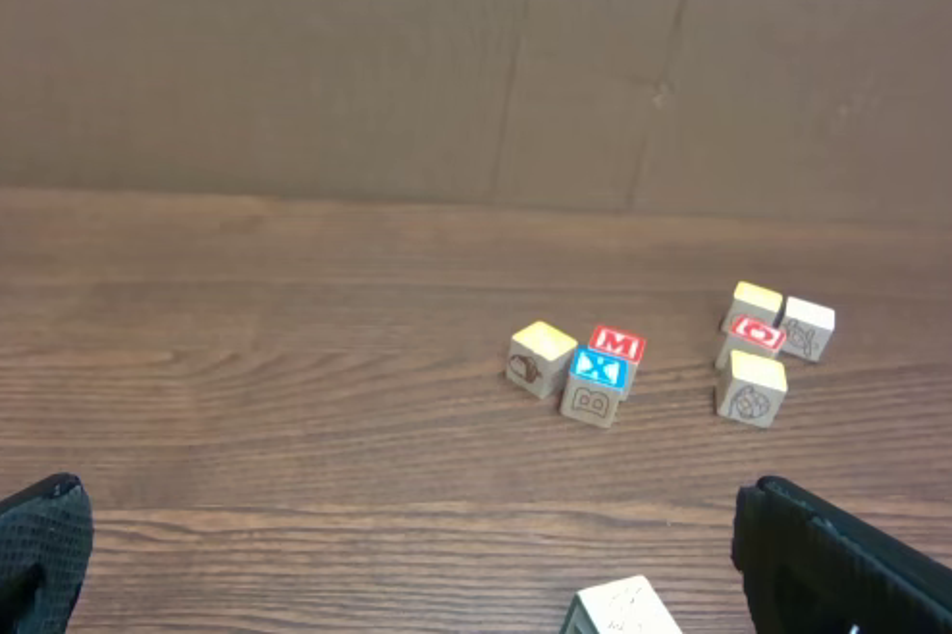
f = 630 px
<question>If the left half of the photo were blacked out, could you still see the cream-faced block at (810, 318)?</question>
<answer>yes</answer>
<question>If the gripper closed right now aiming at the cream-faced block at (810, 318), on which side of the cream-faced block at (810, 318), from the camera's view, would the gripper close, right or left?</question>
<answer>left</answer>
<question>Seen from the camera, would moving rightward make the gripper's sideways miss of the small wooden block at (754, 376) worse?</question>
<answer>no</answer>
